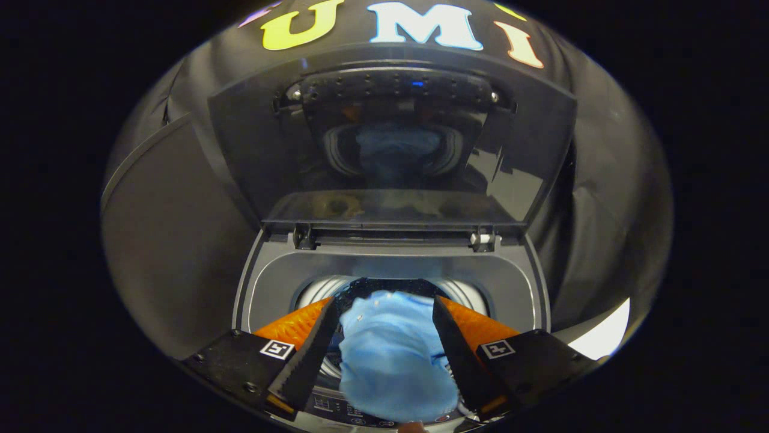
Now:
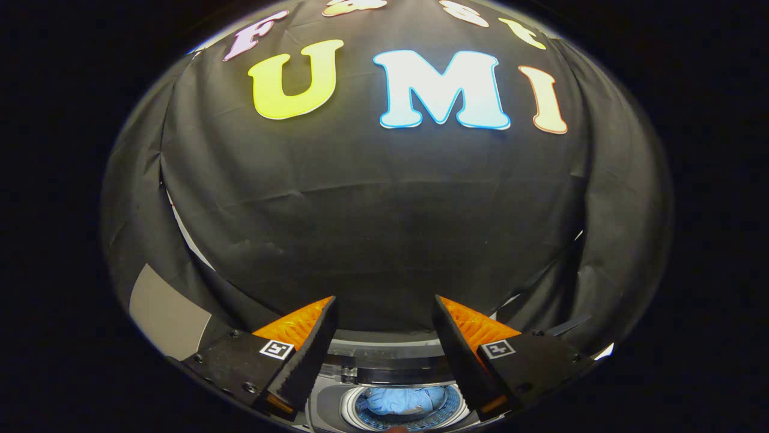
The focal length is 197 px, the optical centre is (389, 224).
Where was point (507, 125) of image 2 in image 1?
[480, 48]
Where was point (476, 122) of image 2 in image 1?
[451, 44]
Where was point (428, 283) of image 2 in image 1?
hidden
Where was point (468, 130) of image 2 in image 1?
[445, 49]
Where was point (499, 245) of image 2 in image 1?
hidden
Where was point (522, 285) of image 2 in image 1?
hidden
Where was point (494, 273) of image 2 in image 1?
hidden
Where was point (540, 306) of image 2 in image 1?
[533, 237]
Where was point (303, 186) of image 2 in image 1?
hidden
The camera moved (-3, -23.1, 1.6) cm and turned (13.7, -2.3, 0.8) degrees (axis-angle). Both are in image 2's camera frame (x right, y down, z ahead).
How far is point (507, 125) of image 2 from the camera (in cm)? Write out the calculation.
Same point in image 1: (480, 48)
Lens distortion: too large to triangulate
Depth ≈ 40.2 cm
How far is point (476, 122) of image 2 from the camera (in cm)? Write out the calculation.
Same point in image 1: (451, 44)
Lens distortion: too large to triangulate
Depth ≈ 41.8 cm
